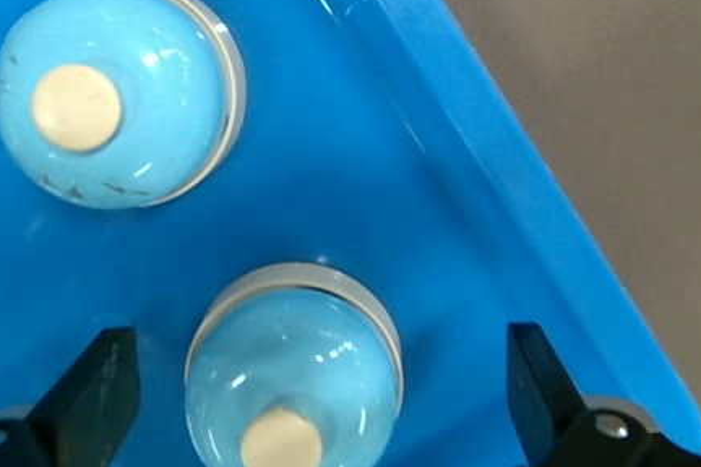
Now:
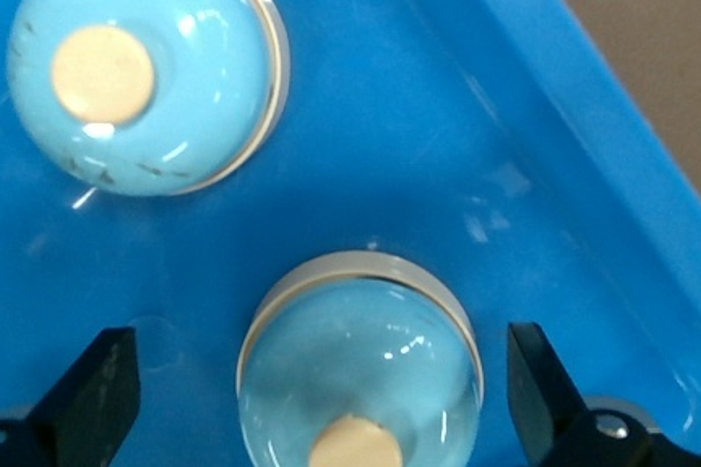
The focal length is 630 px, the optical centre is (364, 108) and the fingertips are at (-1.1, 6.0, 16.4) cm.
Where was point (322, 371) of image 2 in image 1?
[259, 368]
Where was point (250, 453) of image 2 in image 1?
[193, 439]
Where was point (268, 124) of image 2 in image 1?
[224, 146]
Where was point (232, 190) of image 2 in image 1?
[192, 202]
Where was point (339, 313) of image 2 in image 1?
[279, 318]
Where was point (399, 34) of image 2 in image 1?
[342, 69]
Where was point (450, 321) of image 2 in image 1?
[375, 330]
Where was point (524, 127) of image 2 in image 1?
[449, 164]
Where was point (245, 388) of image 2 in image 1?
[191, 381]
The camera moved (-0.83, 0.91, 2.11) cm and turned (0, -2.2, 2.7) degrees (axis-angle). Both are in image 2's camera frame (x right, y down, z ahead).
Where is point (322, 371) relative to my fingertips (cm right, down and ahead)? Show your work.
Same point in image 1: (259, 368)
Lens distortion: small
Without the rotation = (259, 368) rotated by (0, 2.2, -2.7) degrees = (296, 371)
Parallax in x = 296 - 322 = -26 px
Pixels from centre = 296 - 364 = -68 px
Depth = (focal length * move right - pixels from centre * move ahead) / parallax = (630 * (-0.83) - (-68) * 2.11) / (-26) = (-522.9 - (-143.48)) / (-26) = -379.42 / (-26) = 14.6 cm
Right of the camera = (x - centre x) * depth / focal length = (322 - 364) * 14.6 / 630 = -1.0 cm
Down from the camera = (y - centre y) * depth / focal length = (371 - 108) * 14.6 / 630 = 6.1 cm
From the fingertips = (right, down, depth) - fingertips = (-1.0, 6.1, 14.6) - (-1.1, 6.0, 16.4) = (0.1, 0.1, -1.8) cm
Between the fingers? yes
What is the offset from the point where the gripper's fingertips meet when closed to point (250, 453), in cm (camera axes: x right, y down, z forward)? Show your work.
Same point in image 1: (193, 439)
Lens distortion: small
Without the rotation = (193, 439) rotated by (0, 2.2, -2.7) degrees = (234, 443)
Parallax in x = 234 - 250 = -16 px
Pixels from centre = 234 - 364 = -130 px
Depth = (focal length * move right - pixels from centre * move ahead) / parallax = (630 * (-0.83) - (-130) * 2.11) / (-16) = (-522.9 - (-274.3)) / (-16) = -248.6 / (-16) = 15.5 cm
Right of the camera = (x - centre x) * depth / focal length = (250 - 364) * 15.5 / 630 = -2.8 cm
Down from the camera = (y - centre y) * depth / focal length = (453 - 108) * 15.5 / 630 = 8.5 cm
From the fingertips = (right, down, depth) - fingertips = (-2.8, 8.5, 15.5) - (-1.1, 6.0, 16.4) = (-1.7, 2.5, -0.9) cm
Between the fingers? no
